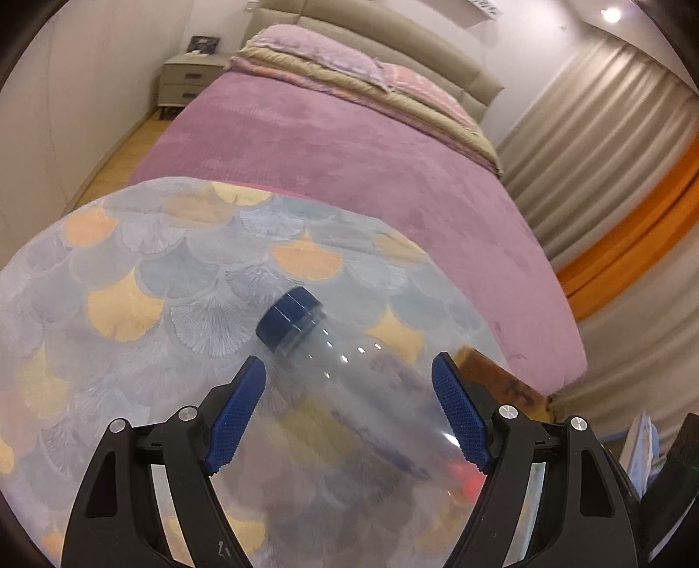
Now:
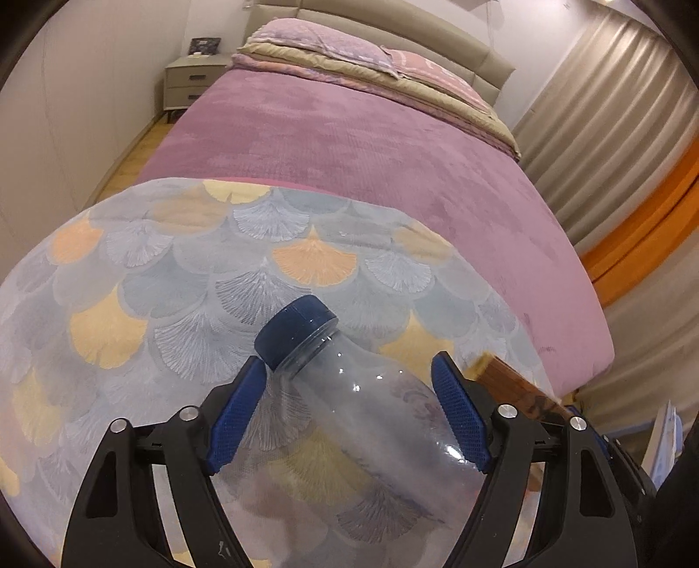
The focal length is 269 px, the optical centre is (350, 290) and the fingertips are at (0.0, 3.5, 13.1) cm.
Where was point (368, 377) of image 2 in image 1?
[353, 352]
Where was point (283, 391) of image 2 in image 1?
[278, 365]
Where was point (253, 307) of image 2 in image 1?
[257, 293]
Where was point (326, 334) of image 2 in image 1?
[315, 318]
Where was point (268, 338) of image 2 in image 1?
[268, 321]
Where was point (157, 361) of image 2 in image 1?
[171, 336]
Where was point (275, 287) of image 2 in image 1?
[275, 278]
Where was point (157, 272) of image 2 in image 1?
[172, 260]
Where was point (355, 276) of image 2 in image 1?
[341, 273]
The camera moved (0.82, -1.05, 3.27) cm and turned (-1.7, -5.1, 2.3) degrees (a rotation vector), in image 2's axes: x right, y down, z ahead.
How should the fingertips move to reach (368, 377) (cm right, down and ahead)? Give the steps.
In image 1: (353, 352)
Lens distortion: small
Corrected for the turn = (353, 352) rotated by (1.7, 5.1, -2.3) degrees = (379, 343)
Disparity in y = 343 - 377 = -34 px
Pixels from centre = 343 - 290 = 53 px
Depth = (focal length * move down - pixels from centre * move ahead) / disparity = (269 * (-1.05) - 53 * 3.27) / (-34) = (-282.45 - 173.31) / (-34) = -455.76 / (-34) = 13.4 cm
Right of the camera: about 1.0 cm
Down from the camera: about 4.5 cm
From the fingertips = (right, down, depth) - fingertips = (1.0, 4.5, 13.4) - (0.0, 3.5, 13.1) = (1.0, 1.0, 0.3) cm
Between the fingers? maybe
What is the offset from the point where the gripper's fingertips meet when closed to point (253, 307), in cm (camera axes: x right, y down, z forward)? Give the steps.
In image 1: (257, 293)
Lens distortion: small
Corrected for the turn = (257, 293) rotated by (1.7, 5.1, -2.3) degrees = (283, 288)
Disparity in x = 283 - 253 = 30 px
Pixels from centre = 283 - 350 = -67 px
Depth = (focal length * move right - pixels from centre * move ahead) / disparity = (269 * 0.82 - (-67) * 3.27) / 30 = (220.58 - (-219.09)) / 30 = 439.67 / 30 = 14.7 cm
Right of the camera: about -5.5 cm
Down from the camera: about 1.0 cm
From the fingertips = (right, down, depth) - fingertips = (-5.5, 1.0, 14.7) - (0.0, 3.5, 13.1) = (-5.5, -2.5, 1.6) cm
Between the fingers? no
